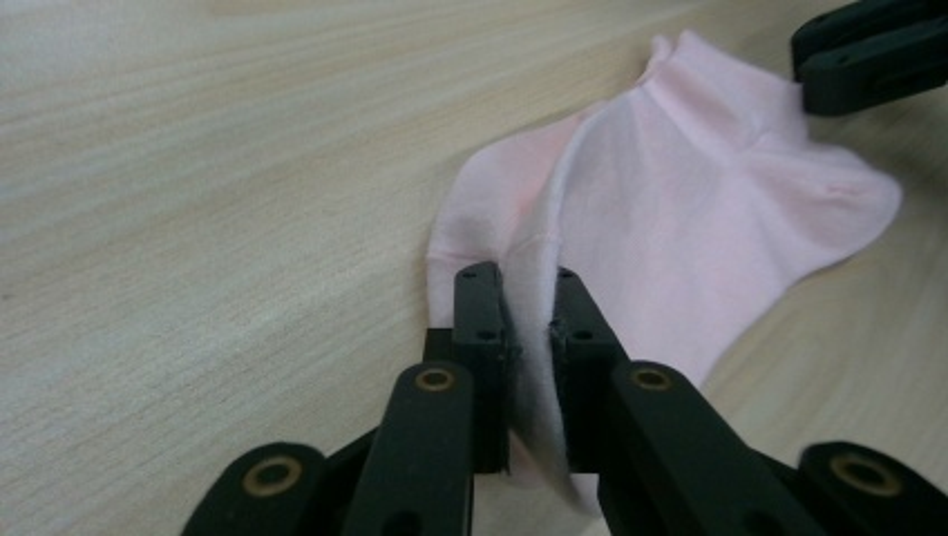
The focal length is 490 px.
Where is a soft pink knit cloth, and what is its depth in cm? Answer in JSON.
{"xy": [674, 195], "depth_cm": 15.3}
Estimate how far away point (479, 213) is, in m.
0.116
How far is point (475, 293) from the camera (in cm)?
9.3
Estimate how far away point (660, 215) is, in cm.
14.6
